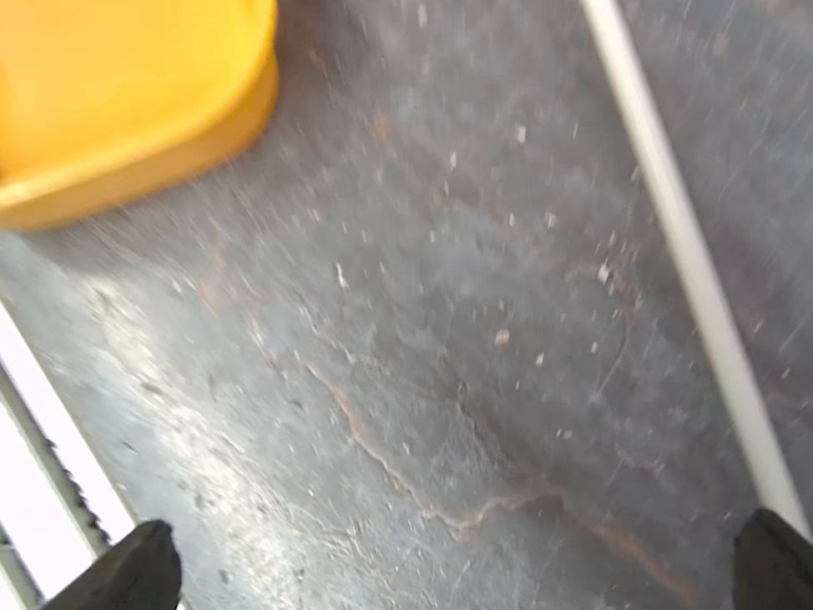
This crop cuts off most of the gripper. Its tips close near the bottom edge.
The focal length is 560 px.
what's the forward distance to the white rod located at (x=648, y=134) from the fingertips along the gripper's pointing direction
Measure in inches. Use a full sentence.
Along the tool axis, the white rod located at (x=648, y=134) sits beyond the tool tip by 7.3 inches.
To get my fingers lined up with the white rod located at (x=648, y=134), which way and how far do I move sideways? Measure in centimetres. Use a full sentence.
The lateral offset of the white rod located at (x=648, y=134) from the gripper fingertips is 8.8 centimetres right.
